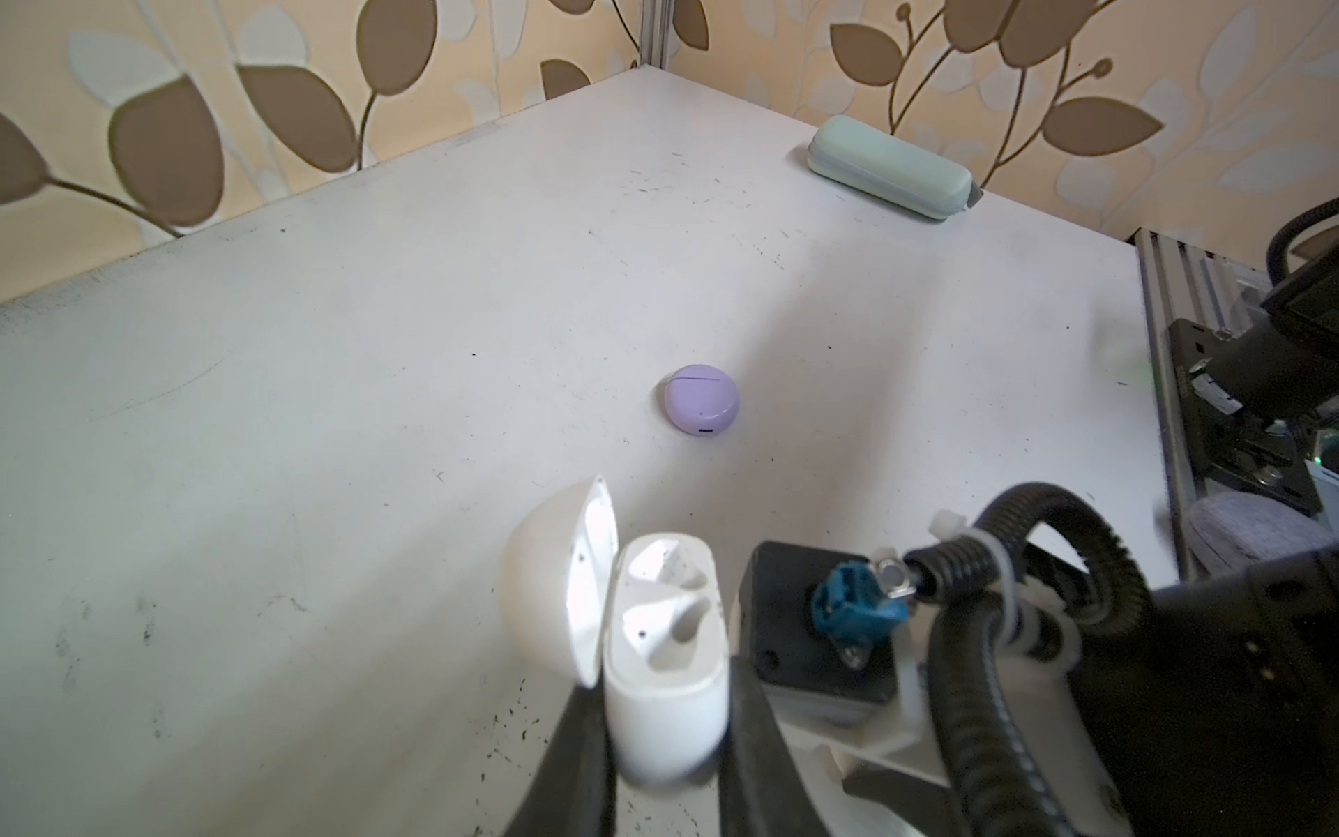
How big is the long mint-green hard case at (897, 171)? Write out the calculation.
Actual size ≈ 18.6 cm
Opposite edges: (813, 137), (973, 202)
Size in the image = √((973 − 813)² + (202 − 137)²) = 173 px
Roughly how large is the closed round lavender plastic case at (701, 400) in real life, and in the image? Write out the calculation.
Actual size ≈ 5.1 cm
Opposite edges: (659, 400), (739, 400)
Size in the image = 739 − 659 = 80 px
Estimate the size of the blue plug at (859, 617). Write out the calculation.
Actual size ≈ 1.8 cm
Opposite edges: (823, 580), (883, 642)
Size in the image = √((883 − 823)² + (642 − 580)²) = 86 px
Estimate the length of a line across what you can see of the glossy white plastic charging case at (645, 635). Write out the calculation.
Actual size ≈ 4.9 cm
Opposite edges: (540, 505), (723, 733)
Size in the image = √((723 − 540)² + (733 − 505)²) = 292 px
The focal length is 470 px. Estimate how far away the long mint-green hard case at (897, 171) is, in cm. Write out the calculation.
Distance from the camera = focal length × actual size / size in the image = 470 × 18.6 / 173 = 50.5 cm
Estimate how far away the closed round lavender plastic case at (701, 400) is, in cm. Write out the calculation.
Distance from the camera = focal length × actual size / size in the image = 470 × 5.1 / 80 = 30.0 cm
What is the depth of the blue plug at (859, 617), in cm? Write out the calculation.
Distance from the camera = focal length × actual size / size in the image = 470 × 1.8 / 86 = 9.8 cm
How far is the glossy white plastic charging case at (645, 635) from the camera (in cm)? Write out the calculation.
Distance from the camera = focal length × actual size / size in the image = 470 × 4.9 / 292 = 7.9 cm
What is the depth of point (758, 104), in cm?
68.8
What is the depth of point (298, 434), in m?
0.270
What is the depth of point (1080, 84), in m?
0.546
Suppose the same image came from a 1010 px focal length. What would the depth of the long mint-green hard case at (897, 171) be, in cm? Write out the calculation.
Distance from the camera = focal length × actual size / size in the image = 1010 × 18.6 / 173 = 108.6 cm
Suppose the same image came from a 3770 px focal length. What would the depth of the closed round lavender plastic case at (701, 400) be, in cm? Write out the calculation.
Distance from the camera = focal length × actual size / size in the image = 3770 × 5.1 / 80 = 240.3 cm
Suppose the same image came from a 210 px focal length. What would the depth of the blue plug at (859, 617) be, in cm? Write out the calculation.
Distance from the camera = focal length × actual size / size in the image = 210 × 1.8 / 86 = 4.4 cm
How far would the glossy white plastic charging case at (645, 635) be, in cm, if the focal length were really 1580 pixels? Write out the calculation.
Distance from the camera = focal length × actual size / size in the image = 1580 × 4.9 / 292 = 26.5 cm
